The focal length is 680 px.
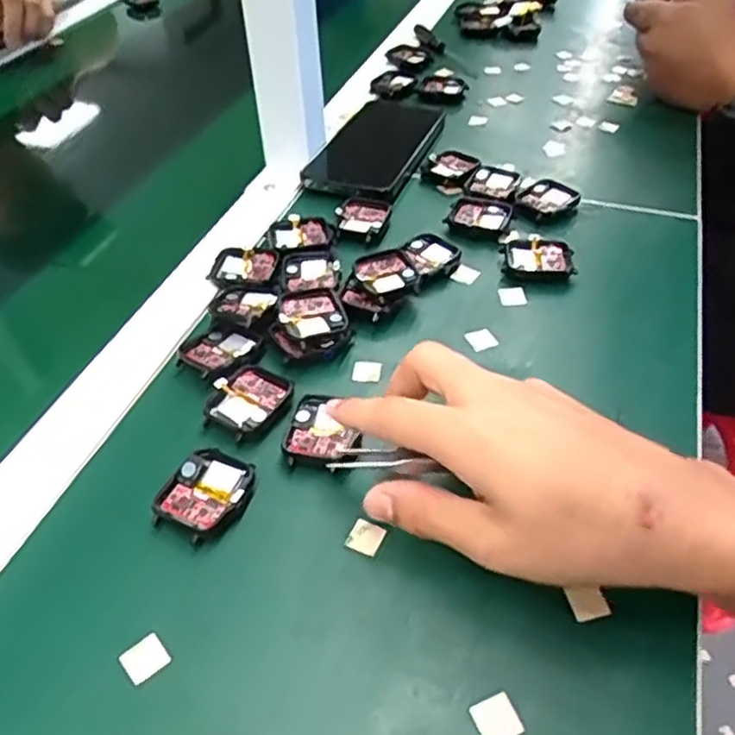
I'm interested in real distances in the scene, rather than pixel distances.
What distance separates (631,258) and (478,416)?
0.303 meters

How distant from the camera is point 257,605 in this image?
11.66 inches

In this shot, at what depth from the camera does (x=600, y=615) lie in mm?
291

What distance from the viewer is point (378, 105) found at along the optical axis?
62.8cm

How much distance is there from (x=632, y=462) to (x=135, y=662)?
0.215 m

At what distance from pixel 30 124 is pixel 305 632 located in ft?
2.544

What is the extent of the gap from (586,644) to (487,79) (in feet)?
1.941

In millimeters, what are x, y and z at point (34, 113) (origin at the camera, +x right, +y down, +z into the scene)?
(-397, -303, 813)

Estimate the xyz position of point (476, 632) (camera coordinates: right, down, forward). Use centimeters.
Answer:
(4.6, 11.2, 28.8)

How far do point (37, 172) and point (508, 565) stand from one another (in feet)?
3.909

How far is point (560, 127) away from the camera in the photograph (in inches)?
24.24

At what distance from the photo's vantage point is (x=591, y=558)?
26.2 cm

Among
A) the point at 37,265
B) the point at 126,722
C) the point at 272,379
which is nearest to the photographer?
the point at 126,722

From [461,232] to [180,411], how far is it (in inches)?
9.44

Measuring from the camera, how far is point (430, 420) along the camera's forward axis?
0.288 metres

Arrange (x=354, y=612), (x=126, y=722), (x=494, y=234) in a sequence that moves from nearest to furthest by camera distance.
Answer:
(x=126, y=722) → (x=354, y=612) → (x=494, y=234)

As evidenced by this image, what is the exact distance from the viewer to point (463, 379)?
0.971 ft

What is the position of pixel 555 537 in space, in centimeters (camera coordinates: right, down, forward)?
(7.2, 6.5, 26.2)

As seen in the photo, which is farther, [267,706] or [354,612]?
[354,612]

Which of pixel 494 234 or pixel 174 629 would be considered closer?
pixel 174 629

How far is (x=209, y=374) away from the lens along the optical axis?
1.251ft

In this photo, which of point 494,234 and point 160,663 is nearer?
point 160,663

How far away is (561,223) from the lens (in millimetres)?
506
